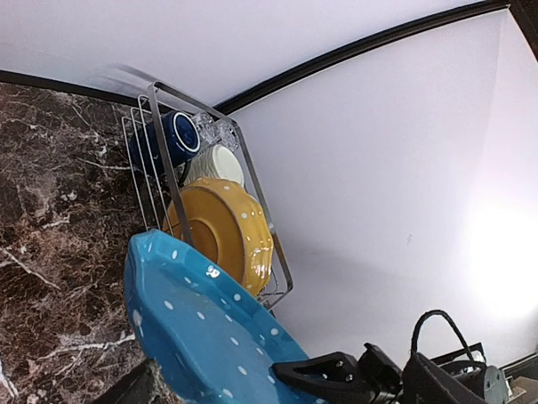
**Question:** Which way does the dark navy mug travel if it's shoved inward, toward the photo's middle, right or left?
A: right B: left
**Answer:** A

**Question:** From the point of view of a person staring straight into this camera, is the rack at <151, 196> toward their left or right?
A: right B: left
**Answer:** A

